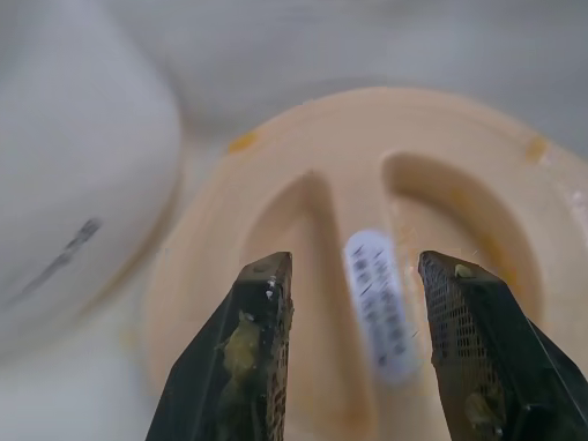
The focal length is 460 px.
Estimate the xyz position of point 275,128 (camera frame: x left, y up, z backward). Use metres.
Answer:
(0.006, 0.030, -0.151)

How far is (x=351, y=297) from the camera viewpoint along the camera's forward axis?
4.45 inches

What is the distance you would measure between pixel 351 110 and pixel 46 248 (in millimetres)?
100

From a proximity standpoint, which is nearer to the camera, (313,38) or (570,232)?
(570,232)

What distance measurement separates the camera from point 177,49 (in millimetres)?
190

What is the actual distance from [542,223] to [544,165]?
0.017m

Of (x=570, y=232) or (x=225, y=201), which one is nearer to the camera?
(x=570, y=232)

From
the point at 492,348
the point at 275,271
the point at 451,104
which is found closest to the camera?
the point at 492,348

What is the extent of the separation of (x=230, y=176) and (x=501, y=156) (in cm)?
8.2

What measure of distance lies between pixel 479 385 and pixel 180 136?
12.4 cm

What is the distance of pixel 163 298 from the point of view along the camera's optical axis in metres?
0.147

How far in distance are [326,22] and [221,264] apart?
106 mm

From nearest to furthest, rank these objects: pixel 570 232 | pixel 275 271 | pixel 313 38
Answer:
pixel 275 271 < pixel 570 232 < pixel 313 38

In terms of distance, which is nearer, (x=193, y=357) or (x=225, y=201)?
(x=193, y=357)

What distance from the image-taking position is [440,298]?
3.50 inches

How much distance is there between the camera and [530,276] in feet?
0.373

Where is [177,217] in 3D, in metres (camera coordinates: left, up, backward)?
(0.038, 0.001, -0.152)

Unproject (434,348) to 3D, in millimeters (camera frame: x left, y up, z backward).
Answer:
(-29, -27, -93)

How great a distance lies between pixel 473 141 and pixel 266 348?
0.093m

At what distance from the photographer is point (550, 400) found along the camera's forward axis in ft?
0.192

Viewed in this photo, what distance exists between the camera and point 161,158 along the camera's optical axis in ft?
0.483

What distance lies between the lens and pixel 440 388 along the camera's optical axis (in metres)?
0.089

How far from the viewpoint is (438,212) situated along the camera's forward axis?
5.49 inches
